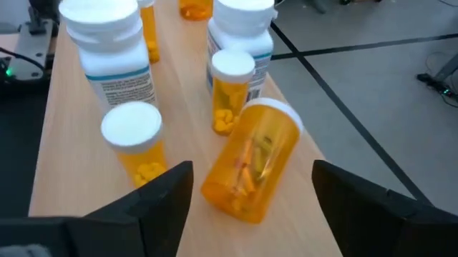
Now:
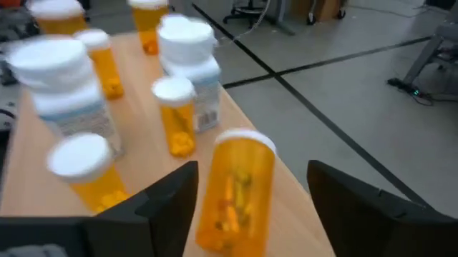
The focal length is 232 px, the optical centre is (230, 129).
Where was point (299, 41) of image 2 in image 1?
[329, 21]
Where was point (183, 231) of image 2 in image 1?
on the gripper
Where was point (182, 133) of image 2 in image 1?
[226, 110]
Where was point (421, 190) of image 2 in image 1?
[428, 192]
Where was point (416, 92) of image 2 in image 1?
[446, 91]
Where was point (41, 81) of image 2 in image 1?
[92, 37]
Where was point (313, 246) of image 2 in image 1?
hidden
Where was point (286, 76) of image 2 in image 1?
[310, 57]
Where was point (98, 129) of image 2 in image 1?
[141, 95]
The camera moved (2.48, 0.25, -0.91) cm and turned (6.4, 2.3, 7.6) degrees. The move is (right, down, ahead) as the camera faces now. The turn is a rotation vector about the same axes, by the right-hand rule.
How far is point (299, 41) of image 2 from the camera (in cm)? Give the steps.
Match in image 1: (329, 21)
Lens distortion: small
Without the rotation = (329, 21) rotated by (-6.4, -2.3, -7.6) degrees = (301, 42)
Disparity in x = 301 − 299 = 2 px, too small to triangulate
Depth ≈ 263.6 cm
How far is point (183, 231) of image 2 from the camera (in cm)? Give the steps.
Match in image 1: it moves with the camera, so can't triangulate
Depth ≈ 8.4 cm
